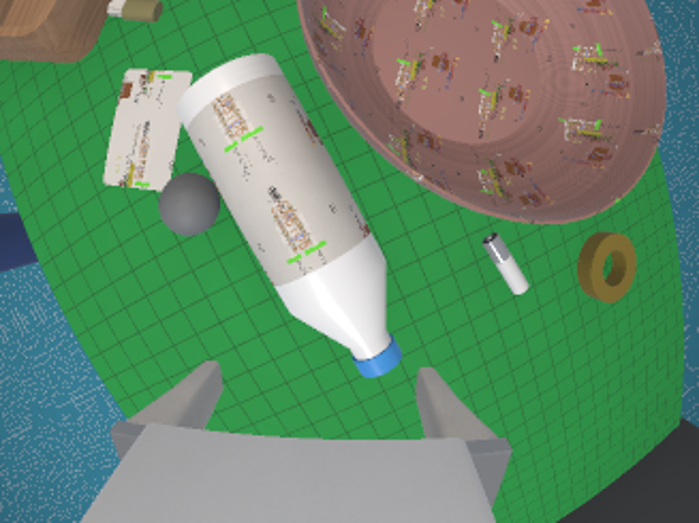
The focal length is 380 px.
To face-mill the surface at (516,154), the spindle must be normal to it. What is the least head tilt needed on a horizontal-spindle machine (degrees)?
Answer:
Roughly 47°.
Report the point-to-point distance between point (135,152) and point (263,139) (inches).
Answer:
Roughly 5 inches.
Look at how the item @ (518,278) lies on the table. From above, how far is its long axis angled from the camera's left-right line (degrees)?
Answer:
Roughly 51°.
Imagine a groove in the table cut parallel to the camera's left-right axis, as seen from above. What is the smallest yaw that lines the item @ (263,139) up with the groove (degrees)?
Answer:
Roughly 62°.
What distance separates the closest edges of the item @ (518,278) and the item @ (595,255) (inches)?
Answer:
Roughly 2 inches.
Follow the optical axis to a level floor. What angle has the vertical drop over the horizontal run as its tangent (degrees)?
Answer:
Roughly 79°.
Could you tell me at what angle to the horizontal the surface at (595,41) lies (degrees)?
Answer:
Roughly 57°.
